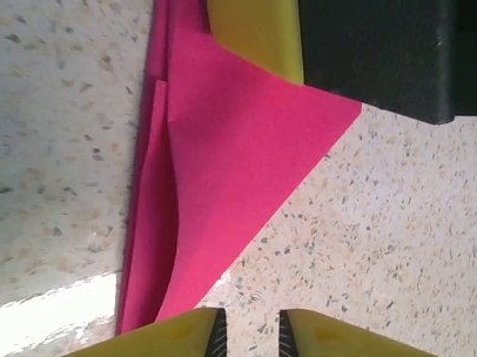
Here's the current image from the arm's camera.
1. Where does the pink paper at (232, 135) sit relative to the end effector, in its frame, along all three axes in metres?
Left: 0.007 m / up: 0.013 m / forward: 0.067 m.
